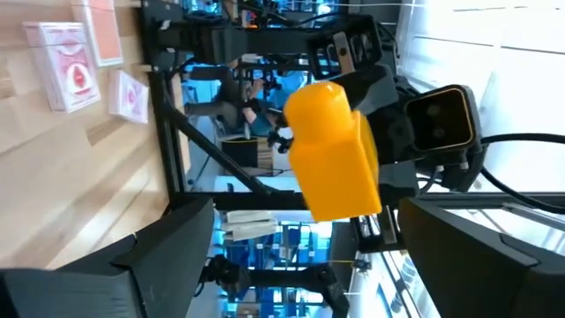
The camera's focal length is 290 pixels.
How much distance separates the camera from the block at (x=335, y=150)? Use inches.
4.7
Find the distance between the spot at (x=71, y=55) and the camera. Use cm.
31.8
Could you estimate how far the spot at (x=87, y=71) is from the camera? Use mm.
345
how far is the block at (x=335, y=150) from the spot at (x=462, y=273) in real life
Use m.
0.062
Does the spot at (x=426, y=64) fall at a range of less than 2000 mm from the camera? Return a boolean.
false
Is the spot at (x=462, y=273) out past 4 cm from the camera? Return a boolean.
true
